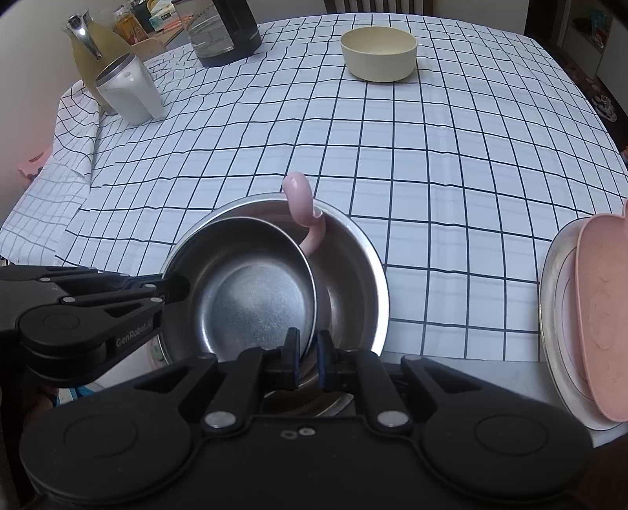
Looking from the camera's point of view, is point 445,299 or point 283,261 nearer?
point 283,261

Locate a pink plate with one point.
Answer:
[600, 313]

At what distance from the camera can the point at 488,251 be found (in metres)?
0.235

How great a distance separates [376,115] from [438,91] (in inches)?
4.43

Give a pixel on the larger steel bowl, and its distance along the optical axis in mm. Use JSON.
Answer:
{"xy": [353, 270], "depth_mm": 211}

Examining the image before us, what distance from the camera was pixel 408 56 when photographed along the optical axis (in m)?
0.296

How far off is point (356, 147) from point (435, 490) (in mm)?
325

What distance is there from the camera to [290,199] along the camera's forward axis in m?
0.173

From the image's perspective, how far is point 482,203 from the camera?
25.4cm

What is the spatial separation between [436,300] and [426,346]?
0.133 ft

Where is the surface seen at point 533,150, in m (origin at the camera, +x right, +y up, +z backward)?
(0.281, 0.146, -0.264)

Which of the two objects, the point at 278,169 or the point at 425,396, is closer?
the point at 425,396

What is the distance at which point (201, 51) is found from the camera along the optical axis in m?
0.434

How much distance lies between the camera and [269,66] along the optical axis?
0.423m

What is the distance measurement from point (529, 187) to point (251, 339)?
32.2 cm

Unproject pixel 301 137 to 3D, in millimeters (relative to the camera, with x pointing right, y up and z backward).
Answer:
(-10, 157, -331)

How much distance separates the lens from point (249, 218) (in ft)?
0.588

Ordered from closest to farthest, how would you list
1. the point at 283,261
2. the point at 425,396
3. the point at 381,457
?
the point at 381,457 < the point at 425,396 < the point at 283,261

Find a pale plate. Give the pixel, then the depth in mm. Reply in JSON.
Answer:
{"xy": [549, 290], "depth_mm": 185}

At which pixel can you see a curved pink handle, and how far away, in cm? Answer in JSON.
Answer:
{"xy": [300, 196], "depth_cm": 17.0}

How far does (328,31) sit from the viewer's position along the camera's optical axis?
1.462 ft
